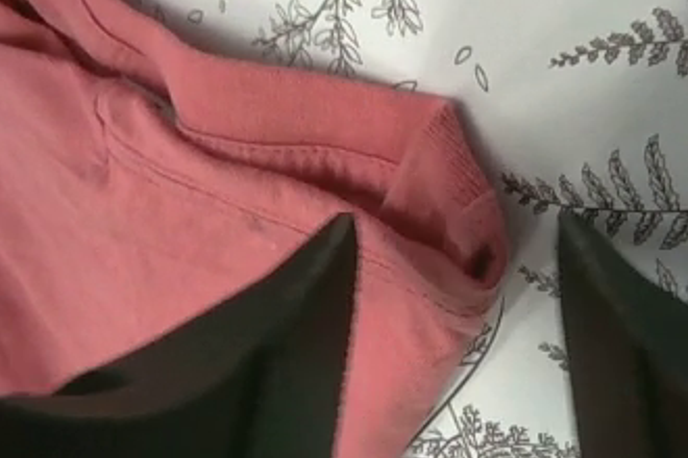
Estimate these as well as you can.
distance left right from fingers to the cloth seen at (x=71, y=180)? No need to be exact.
Estimate: 4 inches to the left.
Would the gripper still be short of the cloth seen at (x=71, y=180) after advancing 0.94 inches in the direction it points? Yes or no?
Yes
